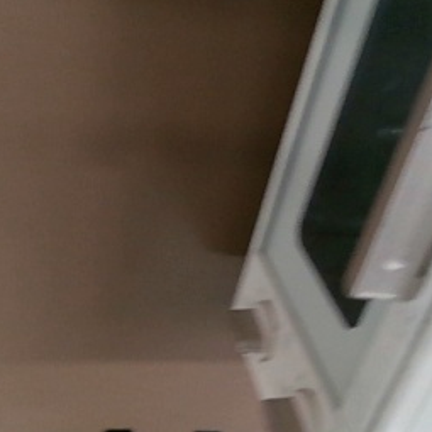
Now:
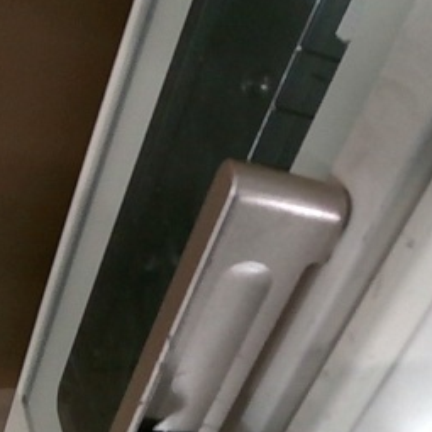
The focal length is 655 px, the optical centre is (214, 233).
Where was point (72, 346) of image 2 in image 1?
[309, 188]
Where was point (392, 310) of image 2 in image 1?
out of view
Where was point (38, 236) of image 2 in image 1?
[271, 115]
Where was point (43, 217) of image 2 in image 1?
[276, 99]
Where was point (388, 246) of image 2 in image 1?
out of view
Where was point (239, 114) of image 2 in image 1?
out of view
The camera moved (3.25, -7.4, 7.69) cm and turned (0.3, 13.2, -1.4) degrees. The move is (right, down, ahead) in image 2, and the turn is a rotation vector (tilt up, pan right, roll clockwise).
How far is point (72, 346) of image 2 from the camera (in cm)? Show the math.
Same point in image 1: (309, 188)
Lens distortion: small
Without the rotation = (309, 188) rotated by (-0.3, -13.2, 1.4) degrees = (158, 192)
Shift in y = 192 - 346 = -154 px
Pixels from centre = 192 - 233 = -41 px
Depth = (focal length * move down - pixels from centre * move ahead) / shift = (655 * (-7.4) - (-41) * 7.69) / (-154) = (-4847 - (-315.29)) / (-154) = -4531.71 / (-154) = 29.4 cm
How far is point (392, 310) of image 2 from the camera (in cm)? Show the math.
Same point in image 1: out of view, so can't triangulate
Depth by eye ≈ 13.3 cm
